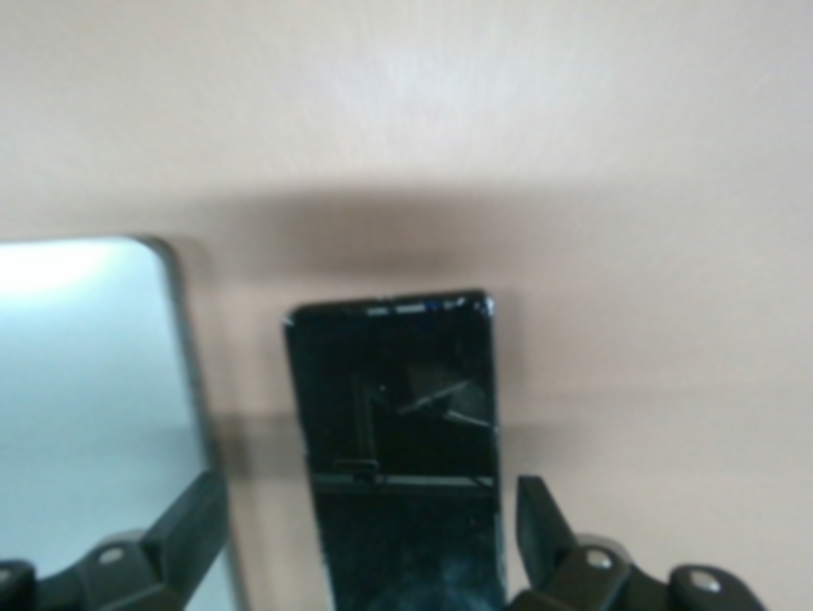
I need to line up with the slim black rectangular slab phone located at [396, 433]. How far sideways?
Right 6 millimeters.
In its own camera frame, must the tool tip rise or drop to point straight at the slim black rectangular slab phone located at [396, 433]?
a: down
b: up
b: up
